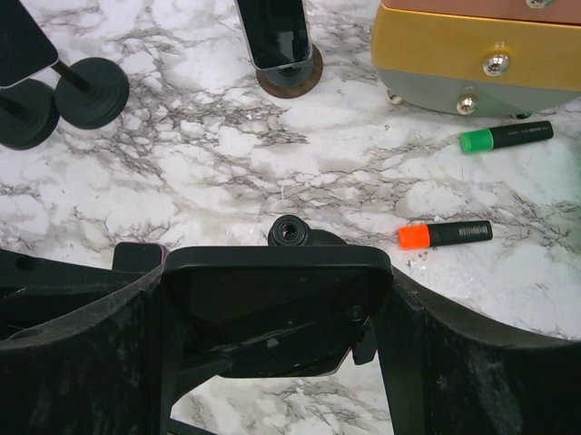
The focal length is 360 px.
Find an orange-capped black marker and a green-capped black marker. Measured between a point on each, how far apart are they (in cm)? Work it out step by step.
Orange-capped black marker: at (432, 235), depth ≈ 41.3 cm
Green-capped black marker: at (505, 136), depth ≈ 42.5 cm
Offset across the image ≈ 15.1 cm
Depth offset = 42.5 - 41.3 = 1.2 cm
Total distance = √(offset across the image² + depth offset²) = √(15.1² + 1.2²) = 15.1 cm
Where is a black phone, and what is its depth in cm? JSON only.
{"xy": [27, 52], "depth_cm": 35.4}
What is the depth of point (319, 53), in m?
0.49
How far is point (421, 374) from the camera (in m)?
0.09
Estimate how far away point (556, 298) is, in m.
0.40
